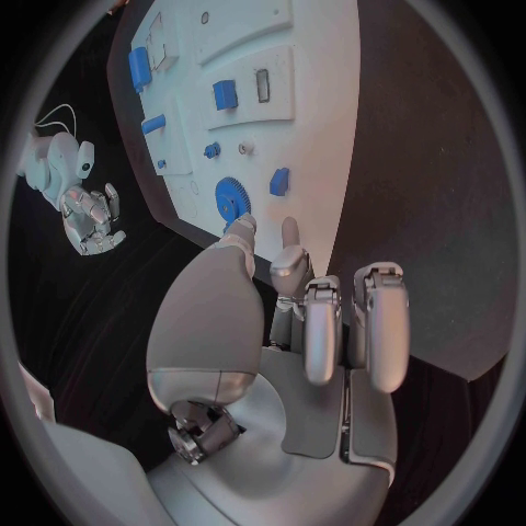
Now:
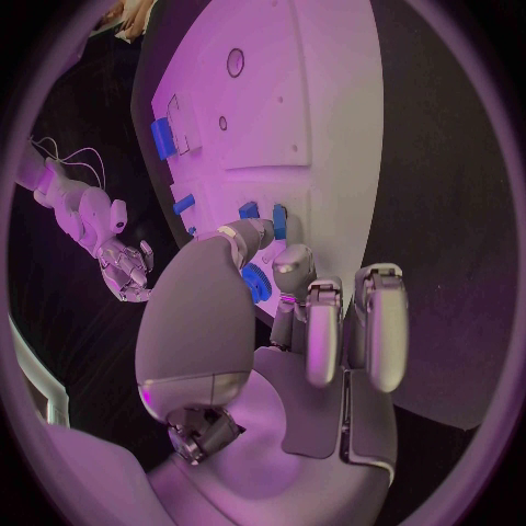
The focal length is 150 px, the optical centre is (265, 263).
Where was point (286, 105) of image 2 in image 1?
out of view
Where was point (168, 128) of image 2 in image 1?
[145, 55]
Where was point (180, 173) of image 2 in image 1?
[152, 100]
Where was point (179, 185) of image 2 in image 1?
[150, 114]
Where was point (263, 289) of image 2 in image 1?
[241, 205]
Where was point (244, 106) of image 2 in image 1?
out of view
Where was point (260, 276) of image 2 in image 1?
[237, 187]
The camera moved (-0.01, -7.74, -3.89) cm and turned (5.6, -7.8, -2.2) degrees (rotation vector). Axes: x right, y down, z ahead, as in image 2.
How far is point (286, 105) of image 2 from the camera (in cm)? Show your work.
Match in image 1: out of view, so can't triangulate
Depth ≈ 8.4 cm
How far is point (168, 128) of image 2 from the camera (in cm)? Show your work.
Match in image 1: (145, 55)
Lens distortion: too large to triangulate
Depth ≈ 18.2 cm
